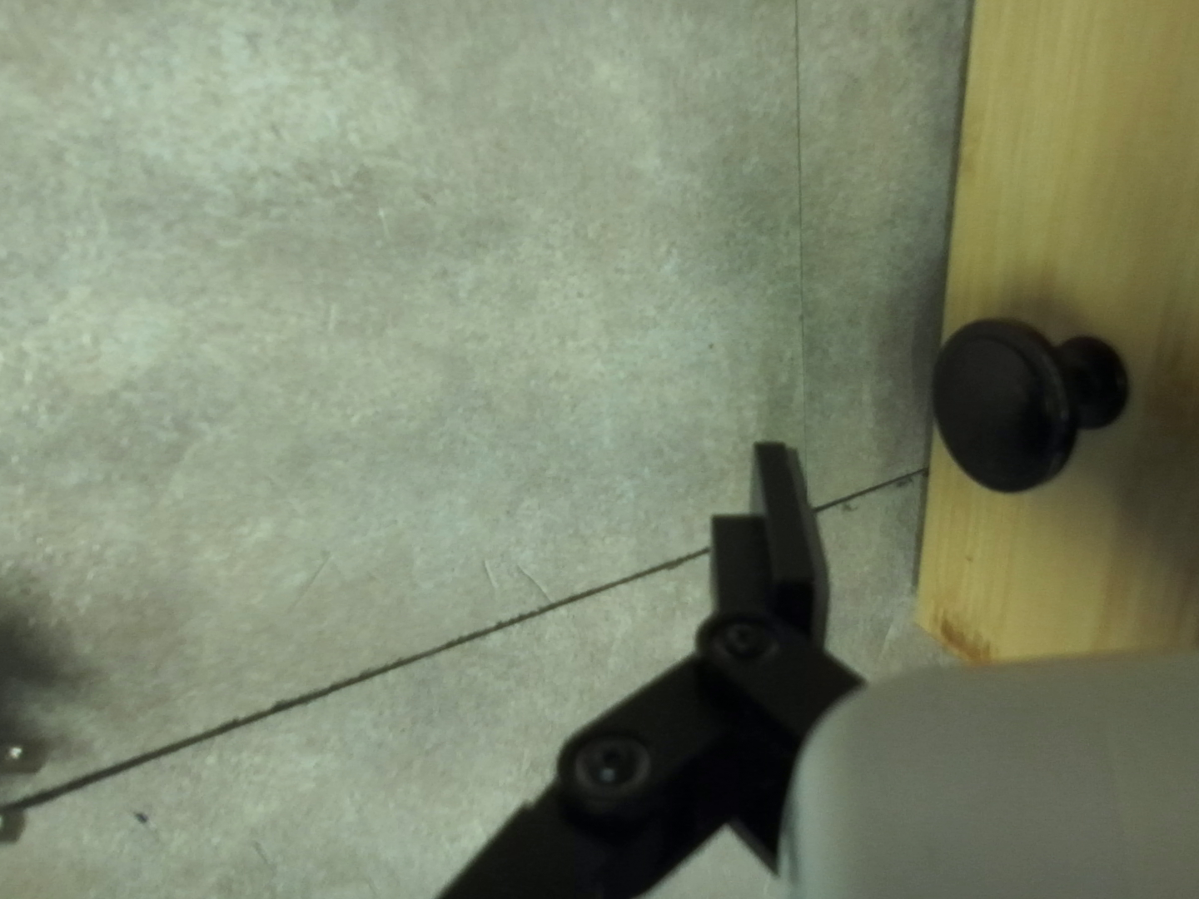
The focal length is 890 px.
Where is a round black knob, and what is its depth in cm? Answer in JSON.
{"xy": [1025, 391], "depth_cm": 14.7}
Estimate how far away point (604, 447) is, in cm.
17.6
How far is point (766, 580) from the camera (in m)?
0.124
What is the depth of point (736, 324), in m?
0.179
